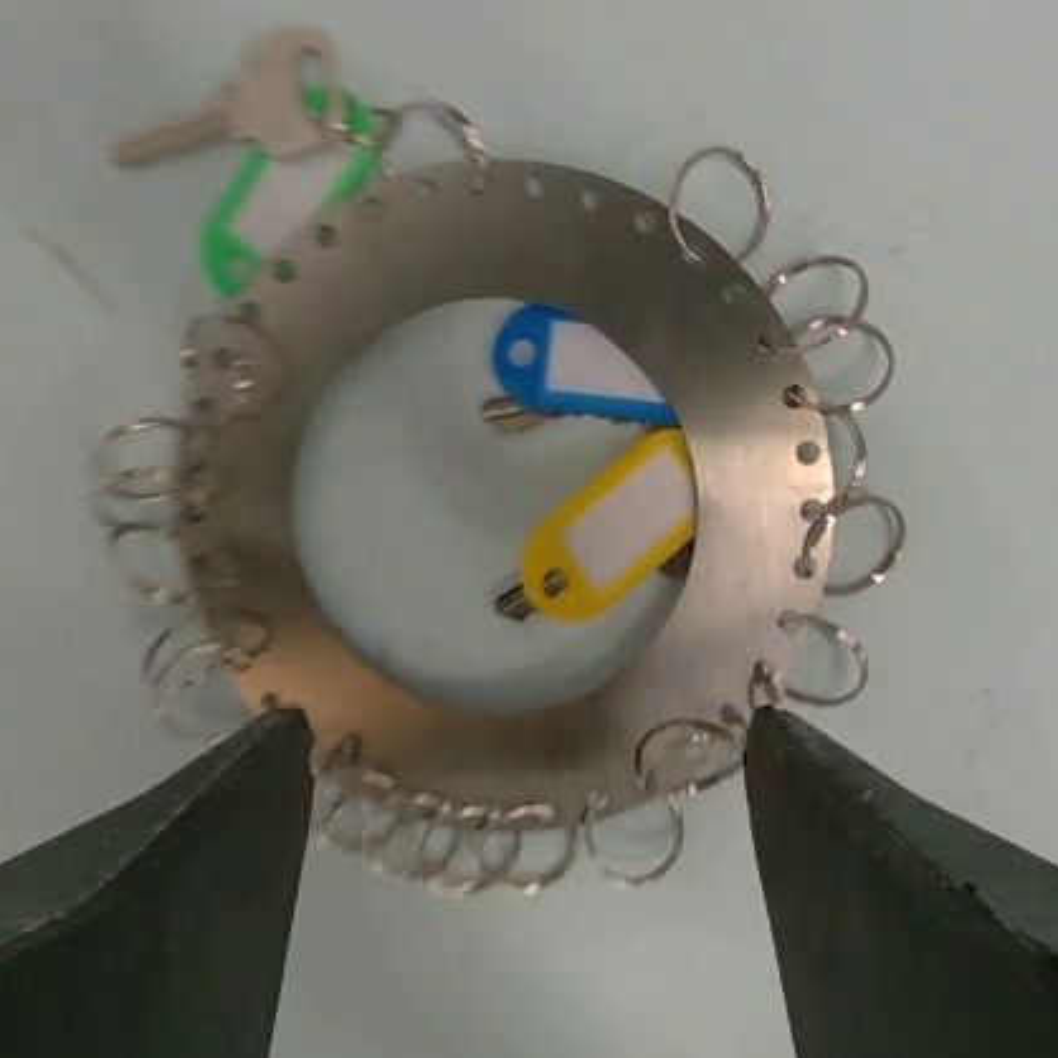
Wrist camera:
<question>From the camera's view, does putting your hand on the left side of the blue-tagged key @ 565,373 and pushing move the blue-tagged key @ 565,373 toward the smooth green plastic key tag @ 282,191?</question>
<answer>no</answer>
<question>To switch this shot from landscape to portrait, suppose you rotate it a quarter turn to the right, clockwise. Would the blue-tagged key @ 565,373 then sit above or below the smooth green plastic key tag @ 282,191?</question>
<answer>below</answer>
